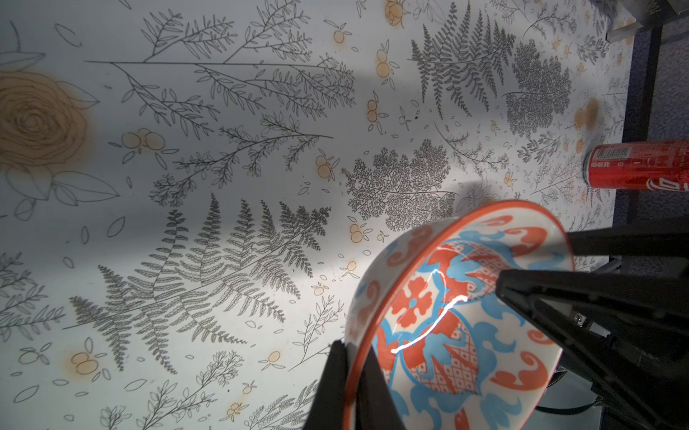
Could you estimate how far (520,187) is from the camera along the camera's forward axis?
315 mm

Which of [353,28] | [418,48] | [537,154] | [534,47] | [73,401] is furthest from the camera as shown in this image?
[537,154]

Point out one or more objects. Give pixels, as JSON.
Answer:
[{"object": "red can", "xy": [641, 167]}]

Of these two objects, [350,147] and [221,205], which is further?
[350,147]

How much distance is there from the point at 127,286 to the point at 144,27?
0.14 meters

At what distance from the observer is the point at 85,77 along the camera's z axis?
12.4 cm

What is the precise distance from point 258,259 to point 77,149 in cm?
11.0

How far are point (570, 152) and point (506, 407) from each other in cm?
40.1

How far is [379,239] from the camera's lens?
22.1 centimetres

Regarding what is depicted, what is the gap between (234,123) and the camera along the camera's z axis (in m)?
0.16

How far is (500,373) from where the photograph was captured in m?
0.13

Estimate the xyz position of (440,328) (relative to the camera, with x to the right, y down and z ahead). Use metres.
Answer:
(0.054, 0.063, 0.141)

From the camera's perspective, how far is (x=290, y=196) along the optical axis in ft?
0.59

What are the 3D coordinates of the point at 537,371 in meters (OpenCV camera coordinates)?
(0.092, 0.072, 0.117)

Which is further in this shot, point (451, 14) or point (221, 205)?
point (451, 14)

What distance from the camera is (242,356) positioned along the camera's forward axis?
17.7cm

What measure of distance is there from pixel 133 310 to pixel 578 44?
0.56 m

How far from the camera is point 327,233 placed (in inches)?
7.75
